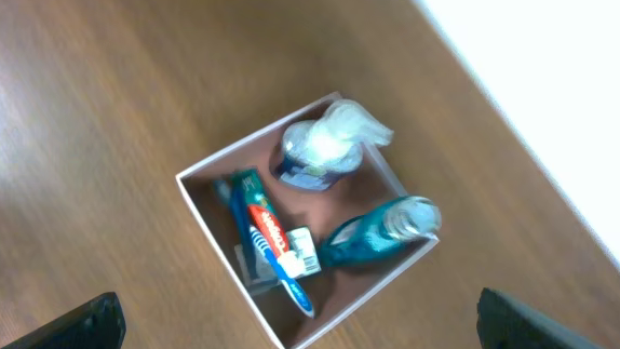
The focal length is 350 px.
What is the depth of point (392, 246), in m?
0.305
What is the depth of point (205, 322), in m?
0.383
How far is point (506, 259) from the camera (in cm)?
48.3
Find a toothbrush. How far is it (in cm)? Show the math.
Pixel: (293, 289)
Opposite edges: (249, 228), (314, 317)
Apparent span = sqrt((314 - 249)^2 + (317 - 228)^2) = 110 px
True span: about 11.6 cm
Depth = focal length * true span / apparent span = 350 * 11.6 / 110 = 36.9 cm
